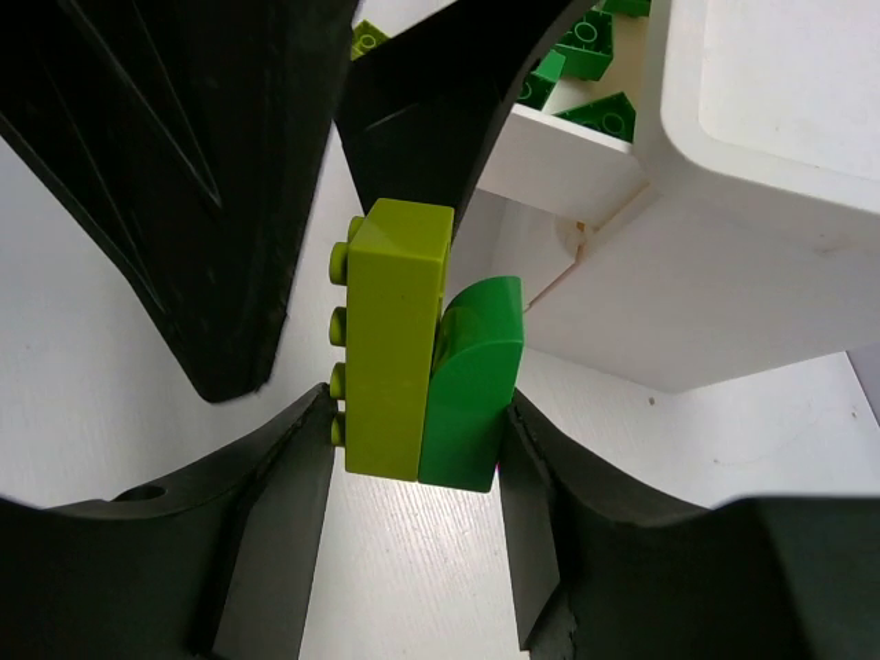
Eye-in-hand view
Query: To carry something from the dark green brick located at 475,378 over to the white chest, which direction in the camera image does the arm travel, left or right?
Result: right
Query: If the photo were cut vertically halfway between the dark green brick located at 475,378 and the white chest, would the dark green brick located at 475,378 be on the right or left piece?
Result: left
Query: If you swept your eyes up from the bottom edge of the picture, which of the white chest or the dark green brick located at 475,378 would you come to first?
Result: the dark green brick
